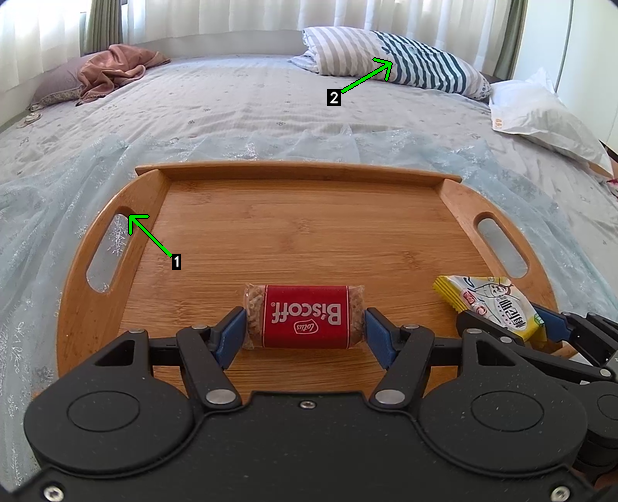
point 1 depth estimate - 8 inches
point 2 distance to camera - 37 inches
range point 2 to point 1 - 43 inches
